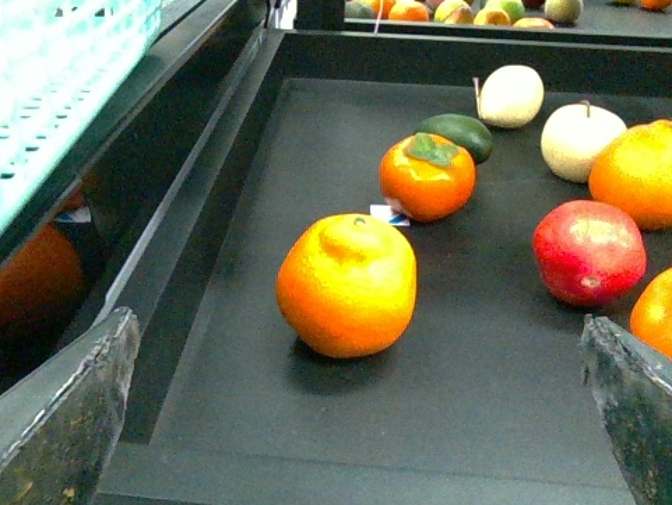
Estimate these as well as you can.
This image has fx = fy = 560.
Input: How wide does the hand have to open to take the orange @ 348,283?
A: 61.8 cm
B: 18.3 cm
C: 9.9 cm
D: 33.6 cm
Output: C: 9.9 cm
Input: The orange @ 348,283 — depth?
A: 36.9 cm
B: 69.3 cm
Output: A: 36.9 cm
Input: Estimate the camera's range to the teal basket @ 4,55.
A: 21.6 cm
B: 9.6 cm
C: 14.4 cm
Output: A: 21.6 cm
